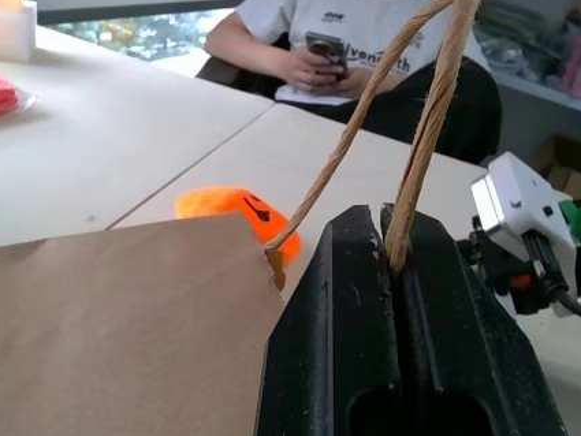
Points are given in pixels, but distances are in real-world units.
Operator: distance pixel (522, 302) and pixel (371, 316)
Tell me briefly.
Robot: Close to 26 cm.
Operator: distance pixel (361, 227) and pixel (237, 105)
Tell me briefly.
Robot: Close to 63 cm.
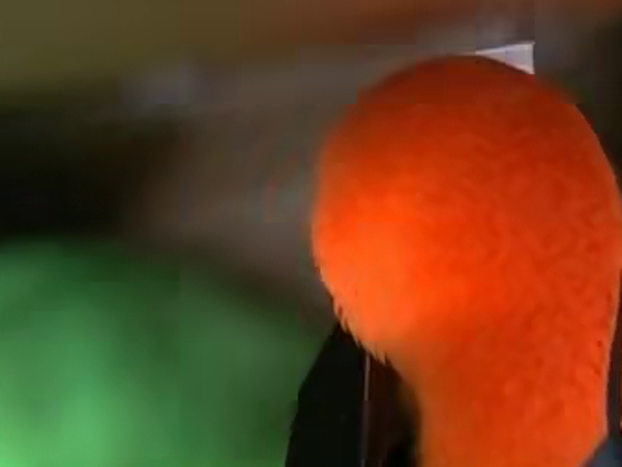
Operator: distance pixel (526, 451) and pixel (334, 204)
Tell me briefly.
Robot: Close to 3 cm.
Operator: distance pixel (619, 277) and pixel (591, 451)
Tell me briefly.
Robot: Close to 2 cm.
